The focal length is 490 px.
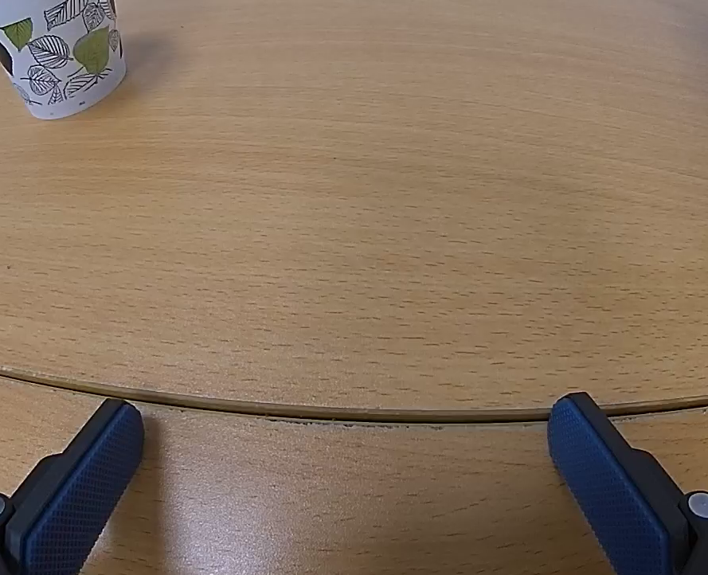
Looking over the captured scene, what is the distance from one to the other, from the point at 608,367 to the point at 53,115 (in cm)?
25.3

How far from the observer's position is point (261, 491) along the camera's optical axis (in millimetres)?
97

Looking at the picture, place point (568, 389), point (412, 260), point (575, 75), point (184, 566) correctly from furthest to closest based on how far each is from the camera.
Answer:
point (575, 75)
point (412, 260)
point (568, 389)
point (184, 566)

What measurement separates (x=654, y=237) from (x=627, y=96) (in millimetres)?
95

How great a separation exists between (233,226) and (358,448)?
8.4cm

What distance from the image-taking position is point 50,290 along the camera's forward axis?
0.476 feet

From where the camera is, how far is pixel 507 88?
0.661ft

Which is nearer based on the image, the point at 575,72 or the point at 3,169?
the point at 3,169

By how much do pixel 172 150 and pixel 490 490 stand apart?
0.17 m

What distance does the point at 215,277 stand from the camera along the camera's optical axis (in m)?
0.15

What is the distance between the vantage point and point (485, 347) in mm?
133

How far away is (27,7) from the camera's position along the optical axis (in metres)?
0.14

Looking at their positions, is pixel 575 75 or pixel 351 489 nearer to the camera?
pixel 351 489

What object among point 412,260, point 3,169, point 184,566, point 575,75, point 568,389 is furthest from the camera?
point 575,75

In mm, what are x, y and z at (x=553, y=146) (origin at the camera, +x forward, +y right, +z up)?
(179, 81, 56)

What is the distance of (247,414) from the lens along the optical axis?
0.406 ft

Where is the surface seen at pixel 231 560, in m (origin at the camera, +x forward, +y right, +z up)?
(0.088, -0.025, -0.057)

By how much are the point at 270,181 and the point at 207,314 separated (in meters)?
0.06

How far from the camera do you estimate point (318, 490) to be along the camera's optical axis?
9.7 centimetres

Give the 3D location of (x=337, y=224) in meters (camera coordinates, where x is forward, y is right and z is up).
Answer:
(0.159, -0.005, 0.020)

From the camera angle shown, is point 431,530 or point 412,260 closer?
point 431,530

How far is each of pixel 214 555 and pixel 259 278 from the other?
0.08m

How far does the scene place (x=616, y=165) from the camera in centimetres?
17.4
